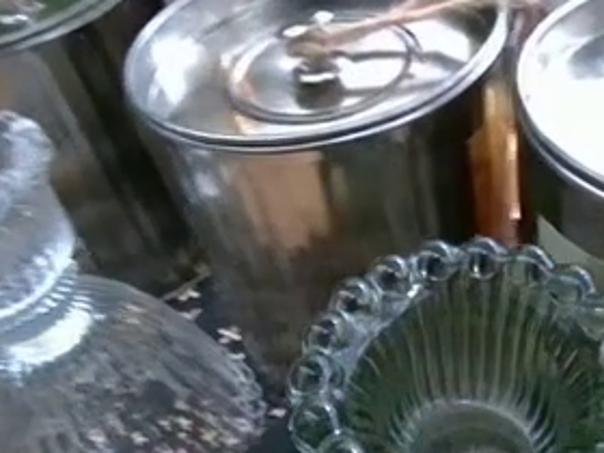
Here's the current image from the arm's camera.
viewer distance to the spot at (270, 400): 19.1 centimetres
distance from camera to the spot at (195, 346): 17.5 centimetres
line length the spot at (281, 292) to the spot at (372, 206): 3.1 centimetres
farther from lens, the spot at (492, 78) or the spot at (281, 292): The spot at (281, 292)
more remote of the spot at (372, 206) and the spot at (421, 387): The spot at (372, 206)
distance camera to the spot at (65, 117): 18.5 centimetres
